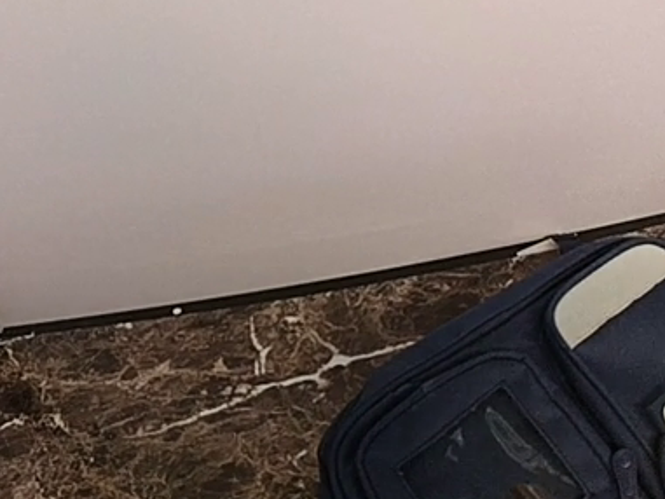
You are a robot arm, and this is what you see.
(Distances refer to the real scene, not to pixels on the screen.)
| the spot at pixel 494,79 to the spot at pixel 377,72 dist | 4.2 in |
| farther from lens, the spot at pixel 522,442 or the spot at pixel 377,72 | The spot at pixel 377,72 |
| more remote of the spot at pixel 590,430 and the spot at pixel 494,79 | The spot at pixel 494,79 |
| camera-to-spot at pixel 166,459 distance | 17.6 in |
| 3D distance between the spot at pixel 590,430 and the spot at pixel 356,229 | 12.5 in |
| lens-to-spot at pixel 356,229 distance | 22.7 in |
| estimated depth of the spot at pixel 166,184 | 20.5 in |
